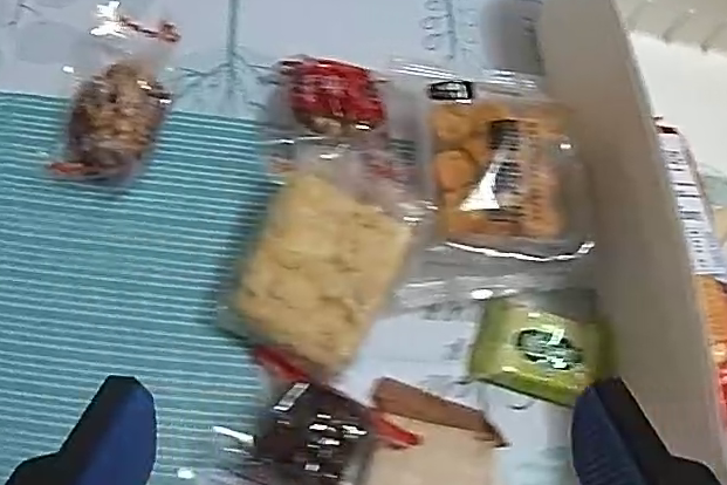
Question: Turn the image upside down: which of the green packet at [535, 343] or the red sweet at [329, 97] would now appear higher?
Answer: the green packet

Question: Suppose a light puff of air blows the green packet at [535, 343] slightly toward the camera's right. Do the green packet at [535, 343] and the red sweet at [329, 97] end up further apart or closer together?
Answer: further apart

Question: Held up as a printed transparency and seen from its printed side, which side of the green packet at [535, 343] would the red sweet at [329, 97] be on, right or left?
Answer: left

